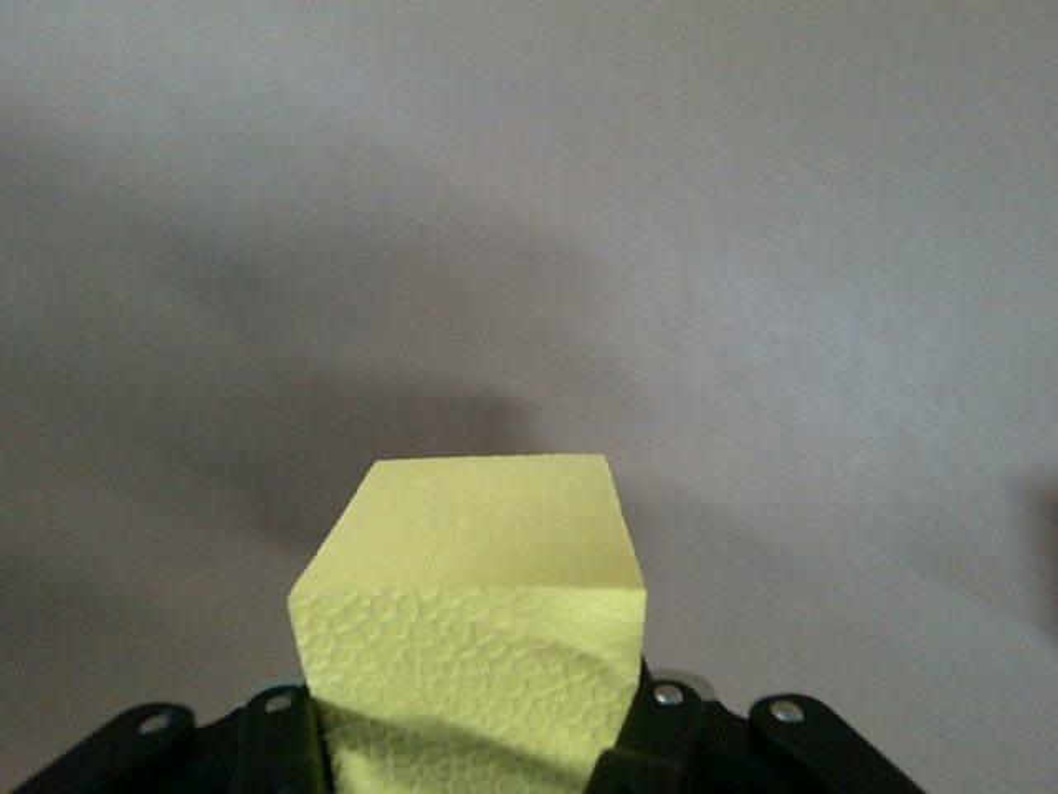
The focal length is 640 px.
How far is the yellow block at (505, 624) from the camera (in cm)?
10.6
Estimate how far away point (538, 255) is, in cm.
21.0
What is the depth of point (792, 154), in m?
0.198
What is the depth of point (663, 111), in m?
0.199
